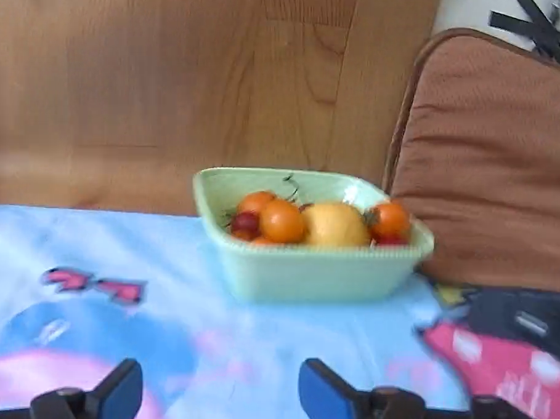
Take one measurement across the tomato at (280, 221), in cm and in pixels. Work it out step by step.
True span ≈ 3.2 cm
Opposite edges: (259, 221), (304, 221)
Span in pixels = 304 − 259 = 45 px
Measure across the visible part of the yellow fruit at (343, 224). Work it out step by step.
True span ≈ 4.4 cm
Opposite edges: (306, 224), (365, 224)
Span in pixels = 365 − 306 = 59 px
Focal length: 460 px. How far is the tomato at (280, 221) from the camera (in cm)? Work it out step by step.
Distance from the camera = focal length × true span / span in pixels = 460 × 3.2 / 45 = 32.7 cm
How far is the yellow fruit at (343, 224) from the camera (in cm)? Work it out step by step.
Distance from the camera = focal length × true span / span in pixels = 460 × 4.4 / 59 = 34.3 cm
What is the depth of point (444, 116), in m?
0.436
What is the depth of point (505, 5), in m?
0.382
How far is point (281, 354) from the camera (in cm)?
28.6
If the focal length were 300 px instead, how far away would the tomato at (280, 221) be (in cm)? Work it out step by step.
Distance from the camera = focal length × true span / span in pixels = 300 × 3.2 / 45 = 21.3 cm
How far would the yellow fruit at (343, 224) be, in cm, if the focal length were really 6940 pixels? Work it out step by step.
Distance from the camera = focal length × true span / span in pixels = 6940 × 4.4 / 59 = 517.6 cm
